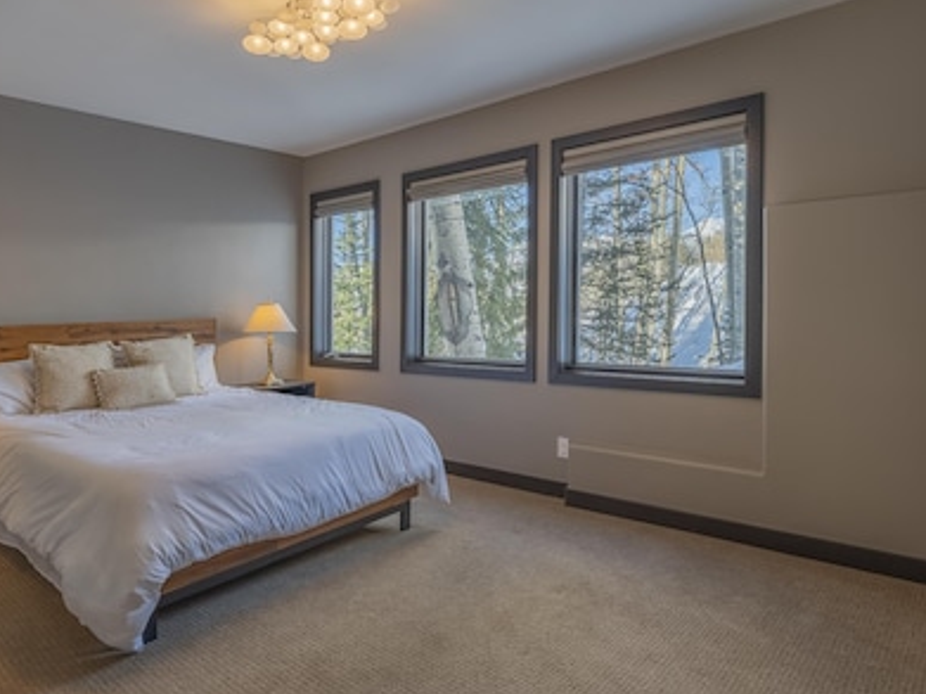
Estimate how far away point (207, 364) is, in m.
4.562
